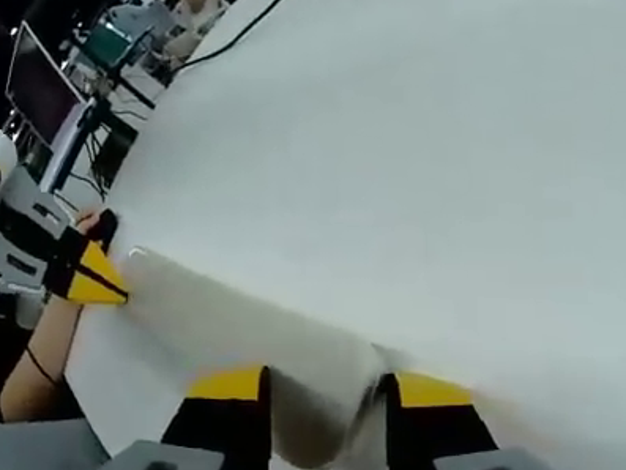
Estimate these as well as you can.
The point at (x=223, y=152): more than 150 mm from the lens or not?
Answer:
yes
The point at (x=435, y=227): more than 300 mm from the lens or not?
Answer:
no
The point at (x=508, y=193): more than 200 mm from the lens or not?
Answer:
no
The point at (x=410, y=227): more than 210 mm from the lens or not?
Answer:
no
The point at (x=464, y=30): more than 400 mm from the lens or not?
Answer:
no
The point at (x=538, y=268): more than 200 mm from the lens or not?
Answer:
no
